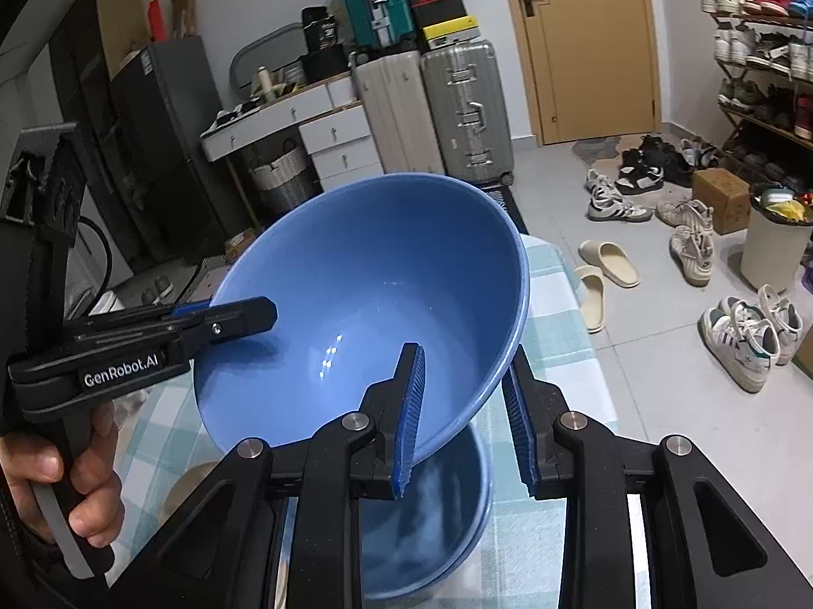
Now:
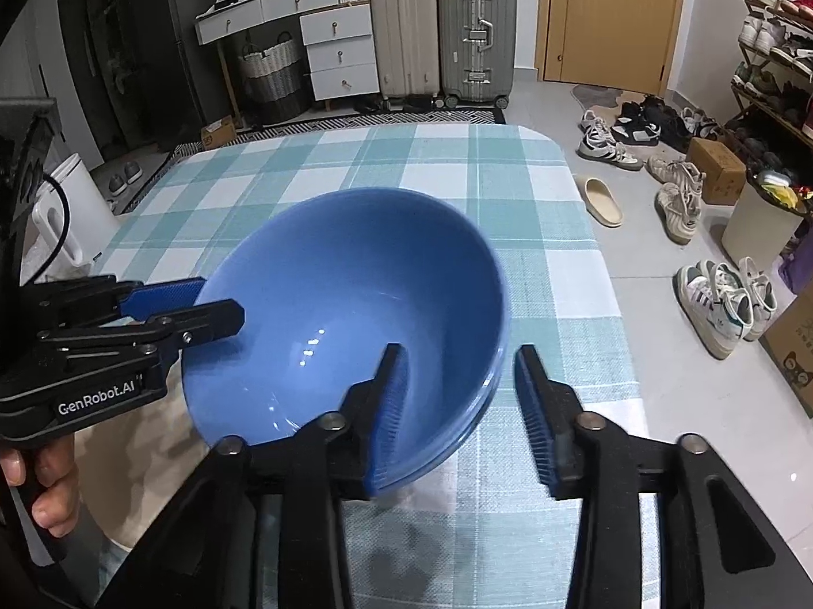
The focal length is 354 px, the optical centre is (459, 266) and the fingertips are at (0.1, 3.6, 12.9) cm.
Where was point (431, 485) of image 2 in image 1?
[459, 580]
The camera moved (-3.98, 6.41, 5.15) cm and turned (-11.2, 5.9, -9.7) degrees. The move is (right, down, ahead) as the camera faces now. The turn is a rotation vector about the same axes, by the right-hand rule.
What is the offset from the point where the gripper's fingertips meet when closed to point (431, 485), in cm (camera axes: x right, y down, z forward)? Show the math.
Same point in image 1: (459, 580)
Lens distortion: too large to triangulate
Estimated depth ≈ 18.4 cm
Right of the camera ≈ -1.7 cm
Down from the camera ≈ 13.2 cm
Offset = (right, down, depth) - fingertips = (-1.7, 13.2, 18.4) - (0.1, 3.6, 12.9) = (-1.8, 9.6, 5.5) cm
Between the fingers? no
